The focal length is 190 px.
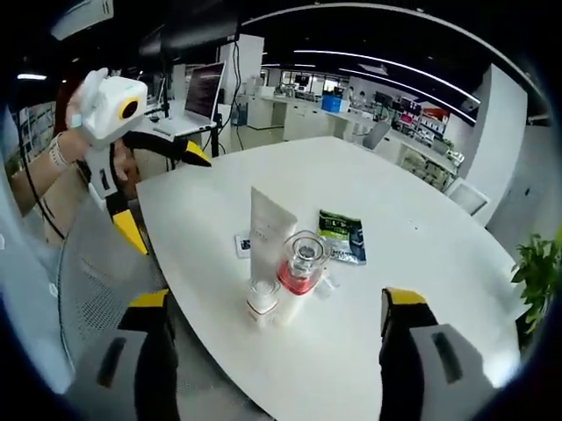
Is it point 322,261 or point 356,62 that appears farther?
point 356,62

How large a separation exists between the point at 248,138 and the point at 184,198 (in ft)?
9.324

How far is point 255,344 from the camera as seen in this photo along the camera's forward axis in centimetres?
21.2

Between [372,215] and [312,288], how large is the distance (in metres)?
0.396

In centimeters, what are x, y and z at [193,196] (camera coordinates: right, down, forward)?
(-23.0, -3.7, 46.7)

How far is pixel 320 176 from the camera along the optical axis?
0.633 metres

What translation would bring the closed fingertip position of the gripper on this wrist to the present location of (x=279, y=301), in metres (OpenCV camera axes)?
(-0.010, 0.049, 0.065)

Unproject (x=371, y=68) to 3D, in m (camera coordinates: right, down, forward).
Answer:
(2.613, -3.968, 3.575)

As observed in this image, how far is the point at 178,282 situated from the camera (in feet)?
0.889

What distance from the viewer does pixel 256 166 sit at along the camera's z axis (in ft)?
2.103

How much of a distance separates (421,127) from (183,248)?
19.494ft

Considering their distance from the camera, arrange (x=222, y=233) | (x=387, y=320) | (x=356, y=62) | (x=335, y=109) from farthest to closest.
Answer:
(x=356, y=62)
(x=335, y=109)
(x=222, y=233)
(x=387, y=320)

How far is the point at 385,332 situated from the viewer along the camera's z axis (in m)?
0.066

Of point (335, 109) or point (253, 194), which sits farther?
point (335, 109)

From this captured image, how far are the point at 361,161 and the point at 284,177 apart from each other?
0.475 meters

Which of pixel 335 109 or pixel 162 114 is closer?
pixel 162 114

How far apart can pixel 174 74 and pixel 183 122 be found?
499.8 centimetres

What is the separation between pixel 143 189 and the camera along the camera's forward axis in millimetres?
465

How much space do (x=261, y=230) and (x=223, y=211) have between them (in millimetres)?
270

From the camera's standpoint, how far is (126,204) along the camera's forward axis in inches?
5.55

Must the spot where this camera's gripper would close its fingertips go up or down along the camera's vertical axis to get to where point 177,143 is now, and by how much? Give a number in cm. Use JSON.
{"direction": "up", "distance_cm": 14.5}

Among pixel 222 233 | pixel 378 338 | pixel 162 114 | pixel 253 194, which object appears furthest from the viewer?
pixel 162 114

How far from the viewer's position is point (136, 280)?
0.248m

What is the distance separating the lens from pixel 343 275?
1.055 feet

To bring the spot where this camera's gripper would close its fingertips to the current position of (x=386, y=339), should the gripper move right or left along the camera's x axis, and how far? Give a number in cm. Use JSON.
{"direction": "right", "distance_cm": 3.8}

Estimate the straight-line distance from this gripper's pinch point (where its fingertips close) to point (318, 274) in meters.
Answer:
0.050

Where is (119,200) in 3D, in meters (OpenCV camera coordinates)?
(-0.159, -0.009, 0.136)
